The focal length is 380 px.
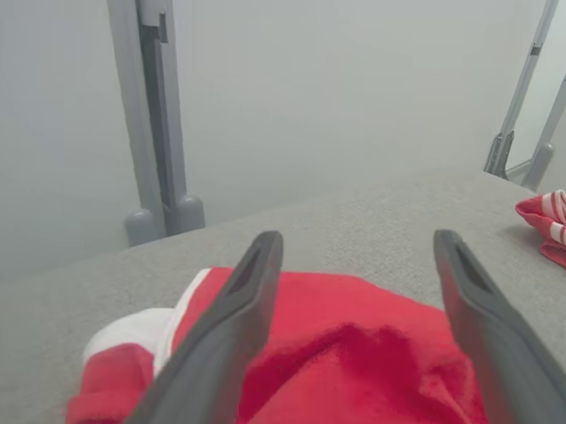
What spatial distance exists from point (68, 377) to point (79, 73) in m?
0.380

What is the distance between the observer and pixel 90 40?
476mm

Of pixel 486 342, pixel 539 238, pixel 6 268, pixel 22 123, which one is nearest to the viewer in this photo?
pixel 486 342

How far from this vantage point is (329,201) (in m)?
0.419

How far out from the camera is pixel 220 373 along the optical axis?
0.071 meters

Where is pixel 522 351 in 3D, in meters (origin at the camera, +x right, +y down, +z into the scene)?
(0.043, 0.025, 0.061)

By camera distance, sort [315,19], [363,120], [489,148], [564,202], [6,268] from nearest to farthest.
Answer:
[564,202], [6,268], [315,19], [363,120], [489,148]

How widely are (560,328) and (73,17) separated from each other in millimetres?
559

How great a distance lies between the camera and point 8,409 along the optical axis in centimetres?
20.2

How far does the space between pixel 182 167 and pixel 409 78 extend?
0.482 metres

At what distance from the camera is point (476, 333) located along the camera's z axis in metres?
0.071

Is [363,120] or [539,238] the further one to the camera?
[363,120]

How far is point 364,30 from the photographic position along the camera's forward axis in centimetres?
65.6

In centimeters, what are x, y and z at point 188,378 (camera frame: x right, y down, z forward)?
(-1.5, 2.8, 6.8)

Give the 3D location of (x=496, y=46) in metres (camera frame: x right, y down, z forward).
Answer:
(0.514, -0.407, 0.845)

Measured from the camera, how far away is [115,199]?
1.865ft

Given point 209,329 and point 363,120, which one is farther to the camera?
point 363,120

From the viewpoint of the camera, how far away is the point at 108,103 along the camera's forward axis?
0.515 m

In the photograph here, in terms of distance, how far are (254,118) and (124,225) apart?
247mm

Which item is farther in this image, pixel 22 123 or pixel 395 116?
pixel 395 116

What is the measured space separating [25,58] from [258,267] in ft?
1.555

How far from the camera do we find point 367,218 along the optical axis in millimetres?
387

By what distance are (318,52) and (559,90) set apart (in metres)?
0.706
